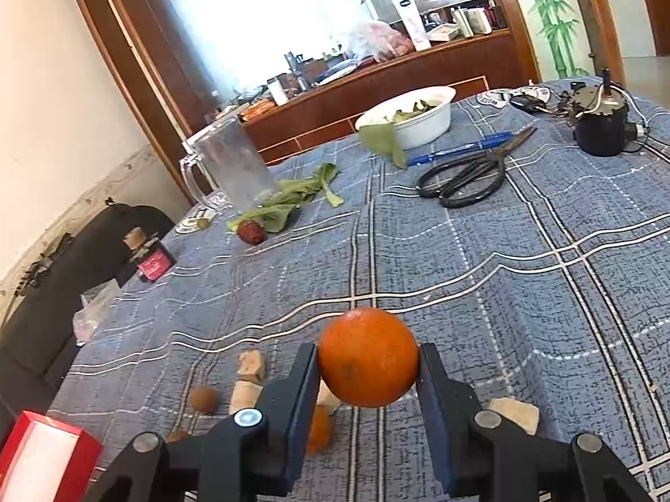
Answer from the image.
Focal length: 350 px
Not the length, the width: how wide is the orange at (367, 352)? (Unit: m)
About 0.033 meters, judging by the image.
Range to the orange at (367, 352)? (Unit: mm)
I'd estimate 105 millimeters.
